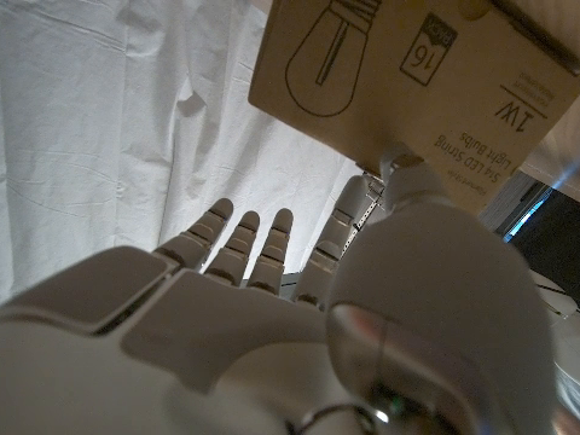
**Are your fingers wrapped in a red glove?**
No, they aren't.

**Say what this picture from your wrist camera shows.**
It shows a pale robotic hand beside a brown cardboard light bulb box, with white fabric hanging behind.

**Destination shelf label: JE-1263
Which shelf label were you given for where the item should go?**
JE-1263

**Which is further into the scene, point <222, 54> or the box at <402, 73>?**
point <222, 54>

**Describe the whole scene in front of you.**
My pale robotic hand fills the lower part of the view, with its jointed fingers pointing upward. A brown cardboard box with a light bulb drawing and upside-down printing is near the thumb at the top right. Wrinkled white fabric hangs in the background on the left.

